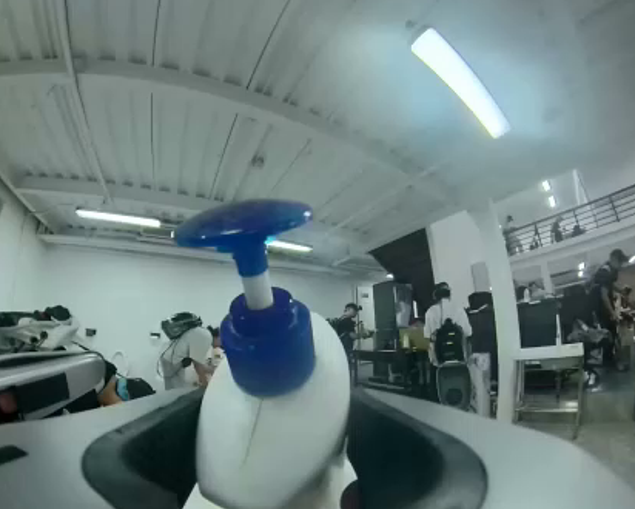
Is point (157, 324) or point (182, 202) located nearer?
point (182, 202)

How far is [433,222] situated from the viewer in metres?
3.370

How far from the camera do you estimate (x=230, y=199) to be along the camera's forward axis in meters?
2.935

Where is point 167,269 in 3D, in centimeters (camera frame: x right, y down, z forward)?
(-262.7, 22.9, 358.5)

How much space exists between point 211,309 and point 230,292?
47.6 cm

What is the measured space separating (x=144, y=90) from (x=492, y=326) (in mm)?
4059

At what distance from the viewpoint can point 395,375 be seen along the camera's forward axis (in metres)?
3.103

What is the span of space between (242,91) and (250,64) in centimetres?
21.3

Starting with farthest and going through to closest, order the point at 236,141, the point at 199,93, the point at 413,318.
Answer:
the point at 413,318 → the point at 236,141 → the point at 199,93

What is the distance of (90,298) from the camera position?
2.710 metres

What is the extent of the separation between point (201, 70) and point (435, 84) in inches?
68.88

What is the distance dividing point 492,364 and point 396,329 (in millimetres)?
1564

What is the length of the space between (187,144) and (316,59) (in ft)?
4.606

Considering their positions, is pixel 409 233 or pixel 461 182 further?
pixel 409 233

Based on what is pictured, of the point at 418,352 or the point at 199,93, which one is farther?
the point at 418,352

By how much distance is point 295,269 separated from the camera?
4800 mm

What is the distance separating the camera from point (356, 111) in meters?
1.845

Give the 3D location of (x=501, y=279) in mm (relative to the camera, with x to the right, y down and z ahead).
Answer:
(2141, 257, 2389)

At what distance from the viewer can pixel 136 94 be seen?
1.330 metres

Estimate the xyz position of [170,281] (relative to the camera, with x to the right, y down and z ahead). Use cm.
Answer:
(-255.6, 44.8, 356.3)

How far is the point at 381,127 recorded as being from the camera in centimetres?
202.0

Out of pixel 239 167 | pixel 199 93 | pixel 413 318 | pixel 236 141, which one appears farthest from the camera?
pixel 413 318

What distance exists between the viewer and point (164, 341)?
3202mm
